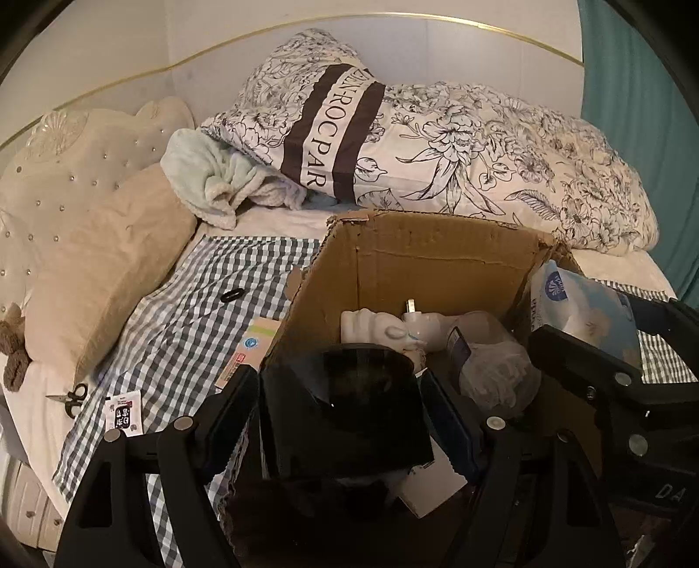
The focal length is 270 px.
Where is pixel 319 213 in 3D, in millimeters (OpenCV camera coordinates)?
(-41, -177, 536)

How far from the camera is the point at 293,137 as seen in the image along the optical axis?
0.393 meters

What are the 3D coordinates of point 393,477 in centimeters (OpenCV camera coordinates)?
(2.2, 7.0, 8.9)

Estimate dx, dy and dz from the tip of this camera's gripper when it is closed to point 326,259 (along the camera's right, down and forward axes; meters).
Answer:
(-0.009, -0.065, 0.067)

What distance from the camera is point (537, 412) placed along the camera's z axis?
193mm

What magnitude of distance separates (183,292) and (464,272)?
0.401 meters

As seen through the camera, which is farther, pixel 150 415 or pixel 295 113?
pixel 295 113

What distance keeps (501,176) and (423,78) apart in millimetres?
798

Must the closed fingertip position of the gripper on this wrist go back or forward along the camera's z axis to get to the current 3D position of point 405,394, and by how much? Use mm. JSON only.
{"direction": "back", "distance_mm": 37}

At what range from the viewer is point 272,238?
1.527 ft

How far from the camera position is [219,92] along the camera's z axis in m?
0.986

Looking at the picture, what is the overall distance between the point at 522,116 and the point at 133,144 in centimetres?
146.1

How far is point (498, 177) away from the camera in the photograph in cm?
36.7

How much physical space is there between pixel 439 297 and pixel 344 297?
0.105m

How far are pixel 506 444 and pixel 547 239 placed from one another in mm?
220

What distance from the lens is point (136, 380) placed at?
25.8 cm

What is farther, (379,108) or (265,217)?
(265,217)

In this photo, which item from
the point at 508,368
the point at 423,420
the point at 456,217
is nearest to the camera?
the point at 423,420

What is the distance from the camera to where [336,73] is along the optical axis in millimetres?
386

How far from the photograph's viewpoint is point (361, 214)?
0.745 ft

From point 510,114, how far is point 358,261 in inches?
24.20

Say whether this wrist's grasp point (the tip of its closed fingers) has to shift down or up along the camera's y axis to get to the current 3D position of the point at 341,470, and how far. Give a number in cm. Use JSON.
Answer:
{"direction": "down", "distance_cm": 1.9}

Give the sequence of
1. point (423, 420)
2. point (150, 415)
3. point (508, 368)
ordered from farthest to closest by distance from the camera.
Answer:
1. point (150, 415)
2. point (508, 368)
3. point (423, 420)

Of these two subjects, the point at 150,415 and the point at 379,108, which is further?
the point at 379,108

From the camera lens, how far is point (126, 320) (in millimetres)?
311

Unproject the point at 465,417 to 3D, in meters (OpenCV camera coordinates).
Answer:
(0.042, 0.039, 0.076)

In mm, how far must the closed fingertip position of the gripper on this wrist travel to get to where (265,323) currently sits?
212
